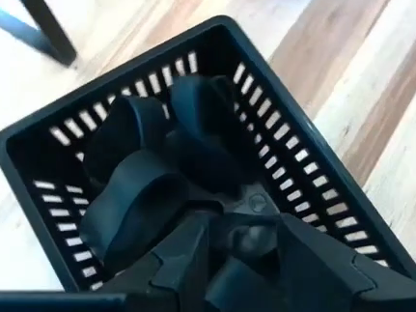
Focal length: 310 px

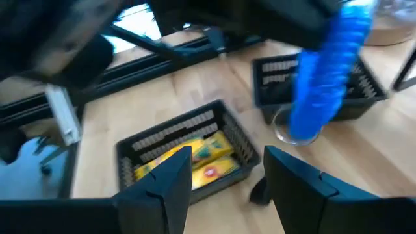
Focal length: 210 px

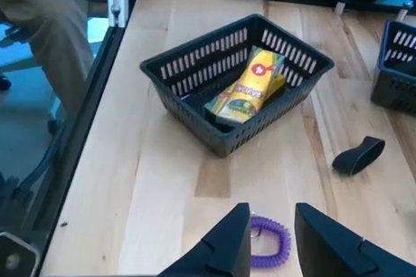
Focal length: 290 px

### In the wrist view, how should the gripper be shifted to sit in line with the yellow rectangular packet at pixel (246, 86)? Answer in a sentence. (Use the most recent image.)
The lateral and vertical move bringing the gripper in line with the yellow rectangular packet at pixel (246, 86) is 0.015 metres left and 0.025 metres up.

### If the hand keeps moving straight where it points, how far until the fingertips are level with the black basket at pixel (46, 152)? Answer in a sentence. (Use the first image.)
Measured along the approach axis, the fingertips are short of the black basket at pixel (46, 152) by 0.033 metres.

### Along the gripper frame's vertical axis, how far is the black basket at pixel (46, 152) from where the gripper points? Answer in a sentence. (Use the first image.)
From the hand camera's perspective, the black basket at pixel (46, 152) is offset from the gripper centerline by 0.019 metres up.

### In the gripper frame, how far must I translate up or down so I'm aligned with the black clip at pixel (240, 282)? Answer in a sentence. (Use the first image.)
From the hand camera's perspective, the black clip at pixel (240, 282) is offset from the gripper centerline by 0.024 metres down.

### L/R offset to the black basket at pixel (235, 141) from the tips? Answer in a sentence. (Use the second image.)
The side-to-side move that centers the gripper on the black basket at pixel (235, 141) is 0.019 metres right.

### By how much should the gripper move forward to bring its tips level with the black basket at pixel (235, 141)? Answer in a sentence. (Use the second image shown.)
Only counting the approach direction, the black basket at pixel (235, 141) is forward of the fingertip plane by 0.151 metres.

